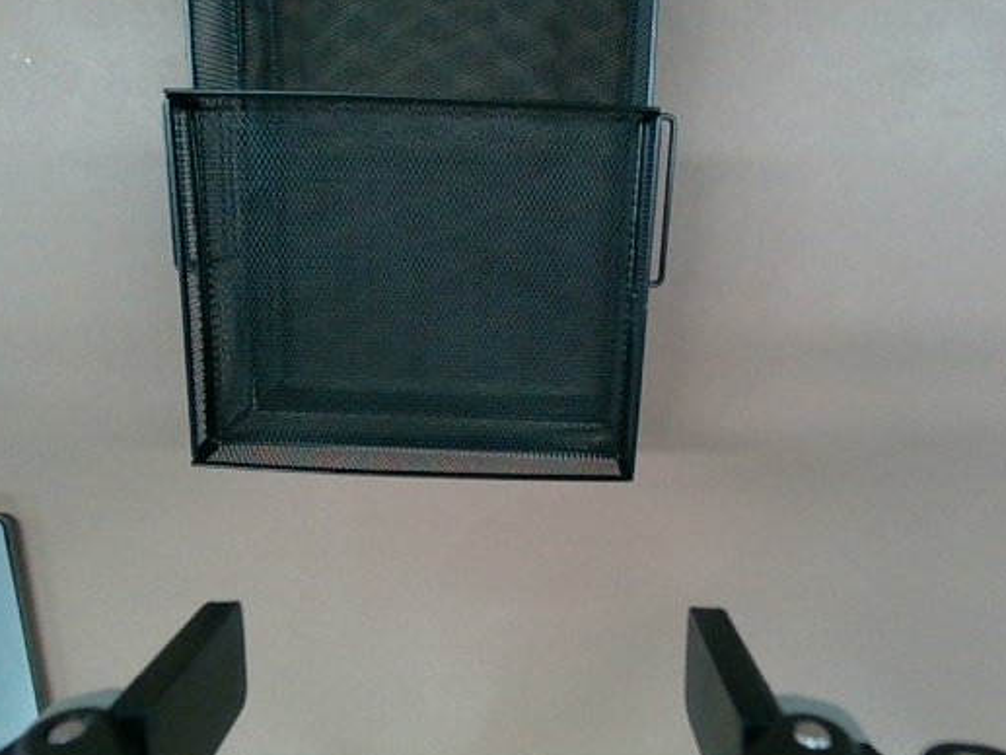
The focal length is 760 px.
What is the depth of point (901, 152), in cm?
51.9
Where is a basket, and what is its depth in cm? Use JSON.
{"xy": [415, 133], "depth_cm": 51.2}
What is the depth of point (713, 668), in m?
0.127
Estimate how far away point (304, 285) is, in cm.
53.5
